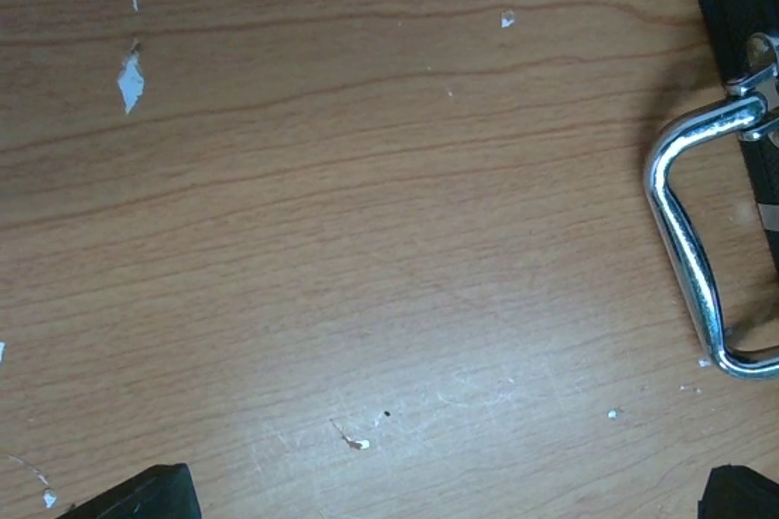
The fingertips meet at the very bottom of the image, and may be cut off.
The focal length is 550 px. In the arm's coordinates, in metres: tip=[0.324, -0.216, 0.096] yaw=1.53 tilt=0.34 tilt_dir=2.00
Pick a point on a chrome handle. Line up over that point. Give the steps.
Chrome handle: pixel (752, 113)
Spot straight below the gripper: (370, 339)
Error right in the image: about 0.110 m
Error up in the image: about 0.068 m
Image right, in the arm's axes = (cos(yaw), sin(yaw)) = (cos(1.53), sin(1.53)) = (0.041, 0.999)
Image up, in the arm's axes = (-sin(yaw), cos(yaw)) = (-0.999, 0.041)
Move = error right * image right + error up * image up = 0.110 * (0.041, 0.999) + 0.068 * (-0.999, 0.041) = (-0.063, 0.113) m
New position = tip + move = (0.324, -0.216) + (-0.063, 0.113) = (0.261, -0.103) m
Length of the move = sqrt((-0.063)^2 + 0.113^2) = 0.129 m
Lined up to begin with (within 0.02 m)? 0.129 >= 0.02, so no
